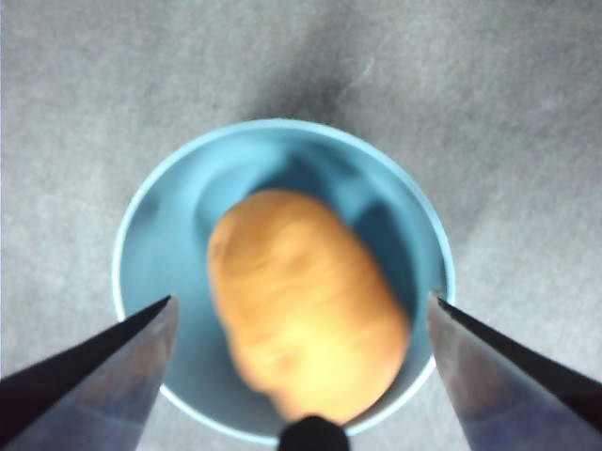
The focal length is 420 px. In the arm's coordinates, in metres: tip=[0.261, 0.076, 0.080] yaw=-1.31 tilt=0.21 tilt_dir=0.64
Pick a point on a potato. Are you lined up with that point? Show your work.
Potato: pixel (316, 326)
Going straight down, the gripper lands at: (311, 288)
Error right in the image ≈ 0.002 m
Error up in the image ≈ -0.014 m
Image right, in the arm's axes = (cos(yaw), sin(yaw)) = (cos(-1.31), sin(-1.31)) = (0.258, -0.966)
Image up, in the arm's axes = (-sin(yaw), cos(yaw)) = (0.966, 0.258)
Move = error right × image right + error up × image up = 0.002 × (0.258, -0.966) + (-0.014) × (0.966, 0.258) = (-0.013, -0.006) m
New position = tip + move = (0.261, 0.076) + (-0.013, -0.006) = (0.248, 0.070) m
Distance to move = √((-0.013)² + (-0.006)²) = 0.014 m
Lined up (within 0.02 m)? 0.014 < 0.02, so yes
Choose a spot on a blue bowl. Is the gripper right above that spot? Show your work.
Blue bowl: pixel (237, 160)
Going straight down, the gripper lands at: (311, 288)
Error right in the image ≈ -0.032 m
Error up in the image ≈ 0.044 m
Image right, in the arm's axes = (cos(yaw), sin(yaw)) = (cos(-1.31), sin(-1.31)) = (0.258, -0.966)
Image up, in the arm's axes = (-sin(yaw), cos(yaw)) = (0.966, 0.258)
Move = error right × image right + error up × image up = -0.032 × (0.258, -0.966) + 0.044 × (0.966, 0.258) = (0.034, 0.042) m
New position = tip + move = (0.261, 0.076) + (0.034, 0.042) = (0.295, 0.118) m
Distance to move = √(0.034² + 0.042²) = 0.054 m
Lined up (within 0.02 m)? 0.054 ≥ 0.02, so no
